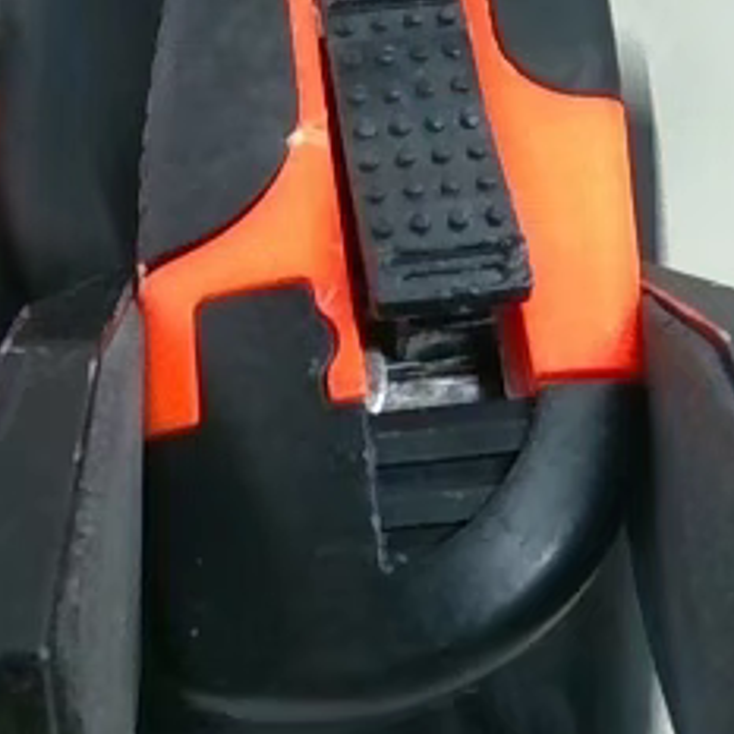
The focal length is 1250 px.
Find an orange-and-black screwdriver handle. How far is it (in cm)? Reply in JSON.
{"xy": [392, 253], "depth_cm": 8.6}
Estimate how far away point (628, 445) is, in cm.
8.6
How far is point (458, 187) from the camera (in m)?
0.087
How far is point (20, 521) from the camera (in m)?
0.065
